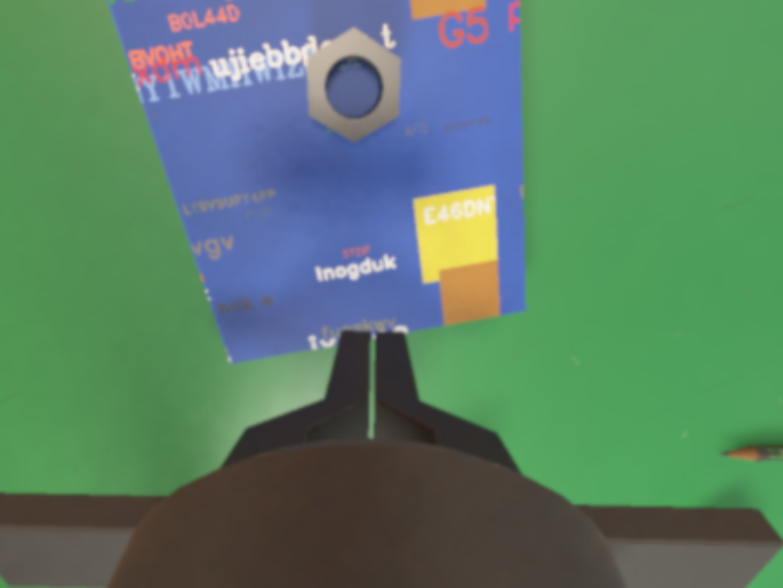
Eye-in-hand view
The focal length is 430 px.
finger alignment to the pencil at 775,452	0.250m right and 0.158m down
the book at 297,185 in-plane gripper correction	0.032m left and 0.017m up
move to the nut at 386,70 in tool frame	0.004m right, 0.061m up and 0.076m forward
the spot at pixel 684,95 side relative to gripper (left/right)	Right
